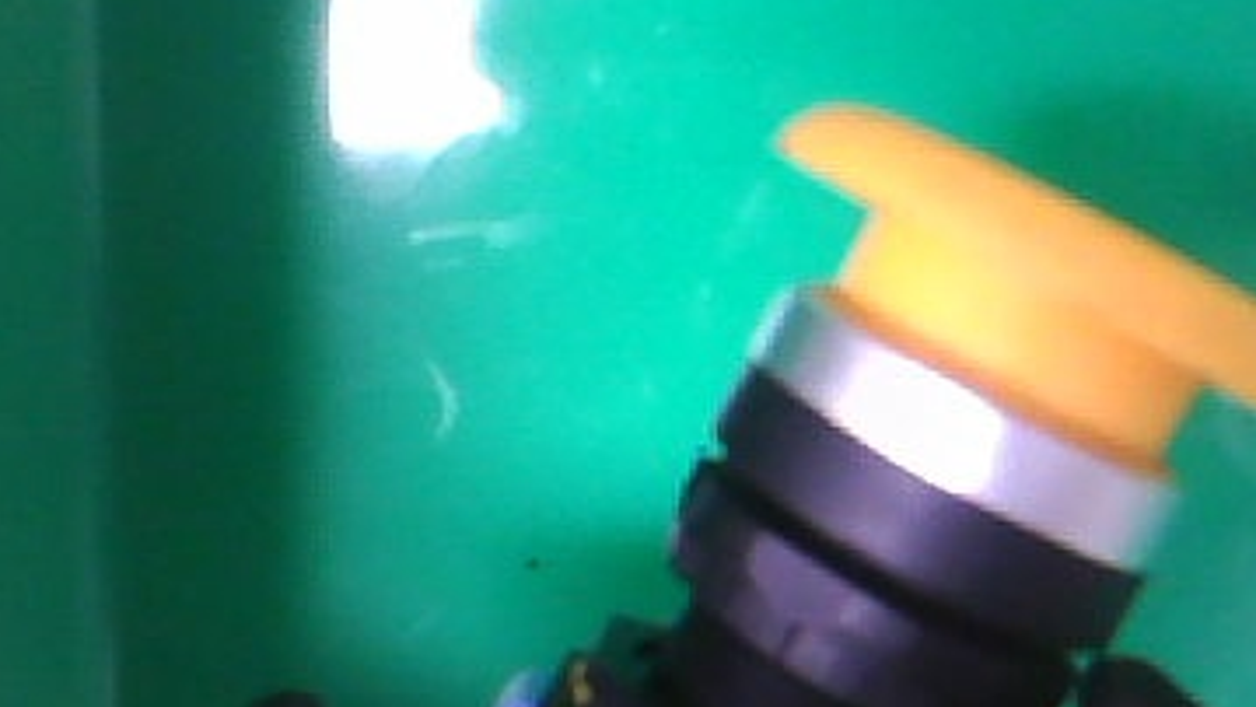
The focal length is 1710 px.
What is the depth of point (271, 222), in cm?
14.2
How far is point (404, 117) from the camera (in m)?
0.142
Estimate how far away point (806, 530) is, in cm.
10.5
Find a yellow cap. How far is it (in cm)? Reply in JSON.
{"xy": [1061, 313], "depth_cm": 10.2}
